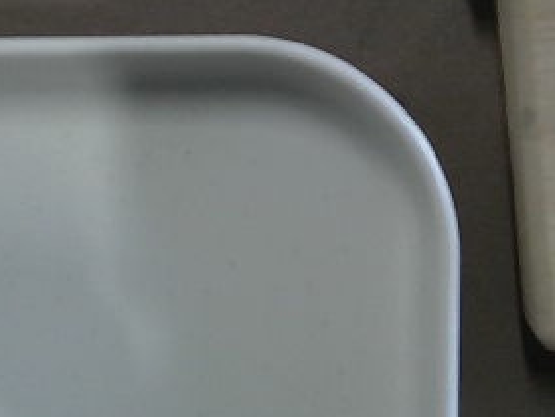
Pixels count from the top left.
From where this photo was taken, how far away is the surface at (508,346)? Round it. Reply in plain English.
The depth is 16 cm.
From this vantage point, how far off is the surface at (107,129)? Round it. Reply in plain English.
16 cm.
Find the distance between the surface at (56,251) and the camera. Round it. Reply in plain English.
Roughly 16 cm from the viewpoint.
